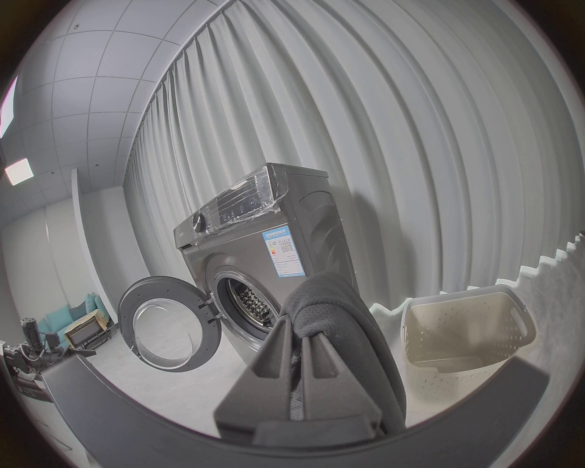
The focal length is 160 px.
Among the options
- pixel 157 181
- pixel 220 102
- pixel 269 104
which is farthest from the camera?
pixel 157 181

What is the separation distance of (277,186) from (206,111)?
52.94 inches

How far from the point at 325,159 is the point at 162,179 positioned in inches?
72.62

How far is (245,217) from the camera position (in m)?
0.337

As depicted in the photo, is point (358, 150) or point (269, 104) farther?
point (269, 104)

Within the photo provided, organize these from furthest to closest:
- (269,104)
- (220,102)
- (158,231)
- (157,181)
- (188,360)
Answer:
(158,231)
(157,181)
(220,102)
(269,104)
(188,360)

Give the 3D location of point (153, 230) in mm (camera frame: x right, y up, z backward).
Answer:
(-2227, 44, -2006)

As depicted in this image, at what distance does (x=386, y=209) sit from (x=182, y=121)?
1.775 metres

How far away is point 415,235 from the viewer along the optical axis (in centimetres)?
67.6

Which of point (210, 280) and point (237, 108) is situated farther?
point (237, 108)

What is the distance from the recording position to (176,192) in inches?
53.47

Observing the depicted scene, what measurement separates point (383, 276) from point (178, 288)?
97.7 cm

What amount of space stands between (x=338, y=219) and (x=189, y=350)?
2.808 feet

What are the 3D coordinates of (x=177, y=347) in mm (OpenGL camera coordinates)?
(-500, -495, -492)

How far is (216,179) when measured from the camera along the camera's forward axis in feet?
3.645

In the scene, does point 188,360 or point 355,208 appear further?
point 355,208

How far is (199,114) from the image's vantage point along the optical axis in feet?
3.321

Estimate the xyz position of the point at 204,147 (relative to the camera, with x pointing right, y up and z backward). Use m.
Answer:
(-0.710, 0.687, -1.070)

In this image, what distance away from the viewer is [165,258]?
201.7cm

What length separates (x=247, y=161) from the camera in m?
0.911

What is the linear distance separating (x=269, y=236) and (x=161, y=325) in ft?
2.069

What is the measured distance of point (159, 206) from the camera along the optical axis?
1648 mm

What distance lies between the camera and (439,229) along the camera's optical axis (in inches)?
23.41
